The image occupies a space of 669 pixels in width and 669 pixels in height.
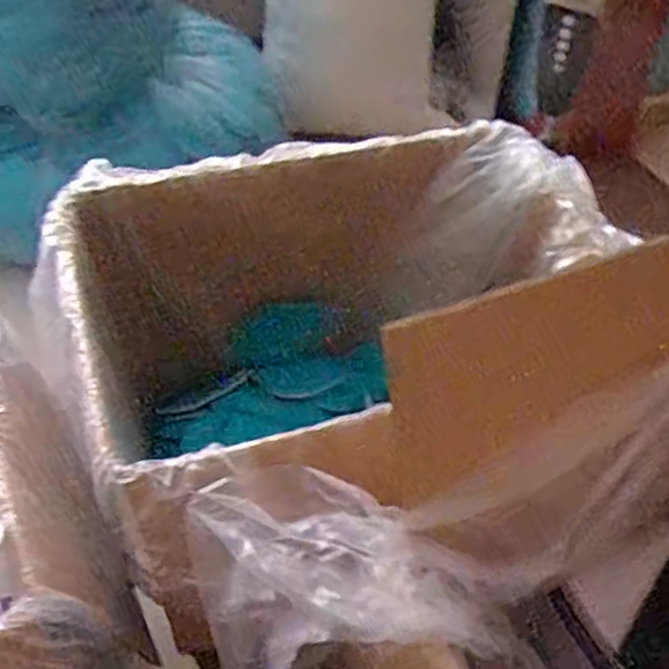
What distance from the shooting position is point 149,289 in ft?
3.17

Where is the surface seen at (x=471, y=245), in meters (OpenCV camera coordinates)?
(0.188, -0.116, 0.998)

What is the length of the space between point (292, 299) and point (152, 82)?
846 millimetres

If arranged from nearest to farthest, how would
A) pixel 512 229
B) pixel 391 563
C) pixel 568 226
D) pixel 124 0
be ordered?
pixel 391 563, pixel 568 226, pixel 512 229, pixel 124 0

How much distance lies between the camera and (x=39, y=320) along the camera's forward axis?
884mm

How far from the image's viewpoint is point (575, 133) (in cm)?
125.6

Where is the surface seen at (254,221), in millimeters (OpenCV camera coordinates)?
(-95, -135, 944)

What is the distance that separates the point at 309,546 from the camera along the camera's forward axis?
1.779 ft

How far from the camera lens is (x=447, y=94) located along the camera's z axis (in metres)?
2.32

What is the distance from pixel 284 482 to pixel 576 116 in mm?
931

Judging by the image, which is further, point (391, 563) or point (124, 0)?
point (124, 0)

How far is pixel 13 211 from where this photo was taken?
1695 mm

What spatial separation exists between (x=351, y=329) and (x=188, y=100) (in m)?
0.83

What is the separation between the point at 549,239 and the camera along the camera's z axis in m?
0.87

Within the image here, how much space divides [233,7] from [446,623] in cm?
203.3

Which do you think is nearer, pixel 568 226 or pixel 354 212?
pixel 568 226

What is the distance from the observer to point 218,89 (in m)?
1.69

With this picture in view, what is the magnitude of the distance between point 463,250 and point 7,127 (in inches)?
39.56

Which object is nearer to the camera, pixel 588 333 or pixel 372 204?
pixel 588 333

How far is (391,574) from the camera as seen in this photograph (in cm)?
51.7

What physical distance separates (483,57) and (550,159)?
1.40m

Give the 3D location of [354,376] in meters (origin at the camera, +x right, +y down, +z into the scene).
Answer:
(0.034, 0.067, 1.110)

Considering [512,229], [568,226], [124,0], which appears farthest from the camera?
[124,0]
